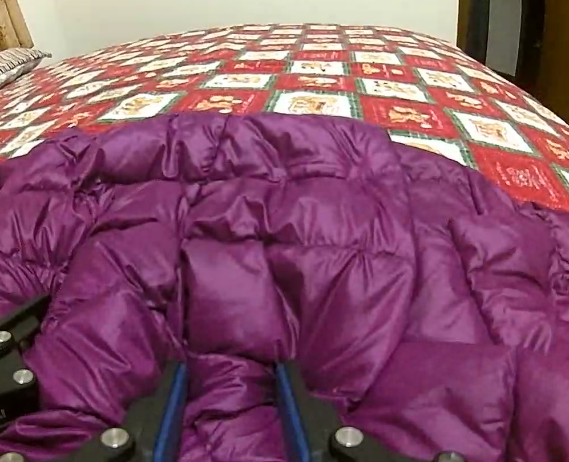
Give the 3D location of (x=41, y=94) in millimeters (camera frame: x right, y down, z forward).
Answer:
(-498, -322, 581)

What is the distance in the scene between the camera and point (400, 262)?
12.8 cm

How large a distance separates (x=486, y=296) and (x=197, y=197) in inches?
5.41

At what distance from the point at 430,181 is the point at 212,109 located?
23.4cm

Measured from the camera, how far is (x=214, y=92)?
15.04 inches

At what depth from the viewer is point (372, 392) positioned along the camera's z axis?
9.8cm

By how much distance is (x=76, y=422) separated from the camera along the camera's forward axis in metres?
0.081

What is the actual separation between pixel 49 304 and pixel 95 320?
0.151 ft

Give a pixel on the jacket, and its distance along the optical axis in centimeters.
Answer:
(351,238), 13.9 centimeters

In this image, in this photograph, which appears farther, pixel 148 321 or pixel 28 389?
pixel 148 321

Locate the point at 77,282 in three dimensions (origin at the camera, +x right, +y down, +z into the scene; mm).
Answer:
(-83, 19, 123)

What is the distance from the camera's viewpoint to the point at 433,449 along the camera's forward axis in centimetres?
8.2

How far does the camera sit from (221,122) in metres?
0.197

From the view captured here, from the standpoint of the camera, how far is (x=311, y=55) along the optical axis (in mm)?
559

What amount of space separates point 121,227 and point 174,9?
6.816 feet

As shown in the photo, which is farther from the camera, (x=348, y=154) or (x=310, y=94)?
(x=310, y=94)

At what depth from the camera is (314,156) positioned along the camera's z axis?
0.599 feet

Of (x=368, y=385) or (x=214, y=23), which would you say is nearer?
(x=368, y=385)
